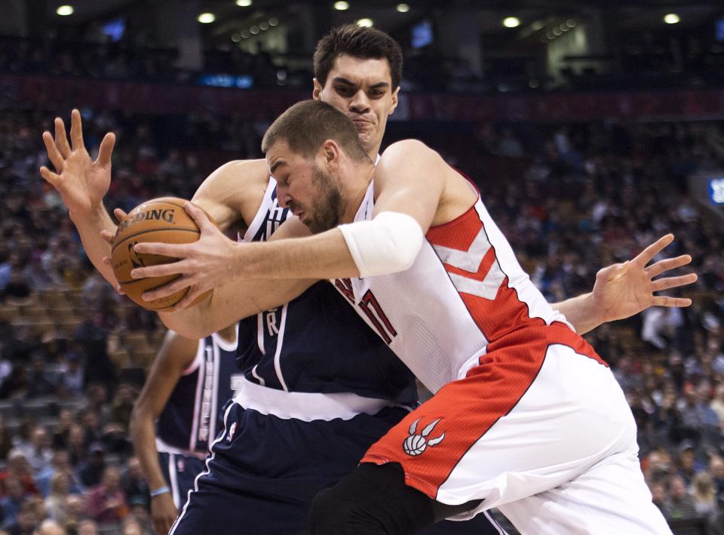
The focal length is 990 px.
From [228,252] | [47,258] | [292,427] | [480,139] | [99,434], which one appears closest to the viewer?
[228,252]

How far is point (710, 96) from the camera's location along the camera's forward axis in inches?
968

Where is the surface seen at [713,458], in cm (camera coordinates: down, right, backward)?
(199, 366, -1027)

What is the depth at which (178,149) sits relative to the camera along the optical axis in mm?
20766

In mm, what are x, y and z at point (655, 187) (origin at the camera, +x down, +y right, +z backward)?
(-1852, 6805, -22844)

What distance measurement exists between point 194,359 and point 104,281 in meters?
7.66

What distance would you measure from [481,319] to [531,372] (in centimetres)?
24

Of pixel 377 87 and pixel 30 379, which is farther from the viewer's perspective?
pixel 30 379

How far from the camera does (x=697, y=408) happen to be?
12445 millimetres

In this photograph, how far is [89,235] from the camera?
11.3 ft

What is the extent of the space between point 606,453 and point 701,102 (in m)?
23.4

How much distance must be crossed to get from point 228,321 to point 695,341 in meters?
13.2

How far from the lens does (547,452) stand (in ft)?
9.46

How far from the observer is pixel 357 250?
9.05 ft

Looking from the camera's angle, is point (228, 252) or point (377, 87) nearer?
point (228, 252)

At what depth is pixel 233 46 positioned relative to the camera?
25250mm

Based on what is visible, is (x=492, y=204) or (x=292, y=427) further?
(x=492, y=204)

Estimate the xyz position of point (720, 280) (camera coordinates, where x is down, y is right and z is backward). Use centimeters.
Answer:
(24, 660, -1816)

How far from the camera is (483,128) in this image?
24156 mm

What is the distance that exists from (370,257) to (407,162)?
0.44m

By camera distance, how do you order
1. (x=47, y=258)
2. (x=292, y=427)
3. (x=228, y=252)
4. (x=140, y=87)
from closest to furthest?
(x=228, y=252) < (x=292, y=427) < (x=47, y=258) < (x=140, y=87)

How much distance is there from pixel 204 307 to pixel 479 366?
1.05 meters

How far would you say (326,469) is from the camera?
334 cm
